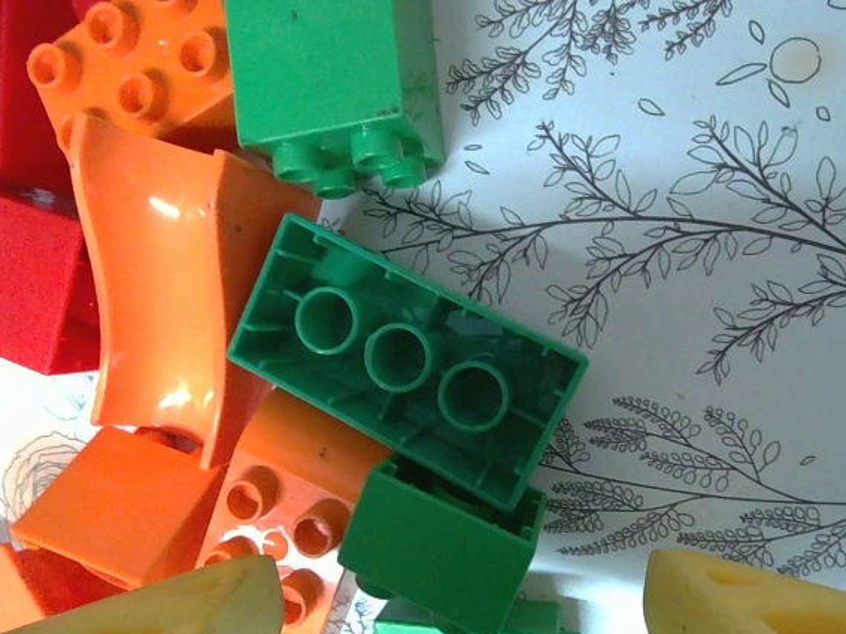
If the image were flipped vertically, which would be further left, the green bricks at 408,358 or the orange brick at 154,299? Format: JSON
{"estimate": "the orange brick"}
If the orange brick at 154,299 and the green bricks at 408,358 were packed into a tray keeping their left-to-right order from the photo, which end would the green bricks at 408,358 go in, right or left? Format: JSON
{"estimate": "right"}
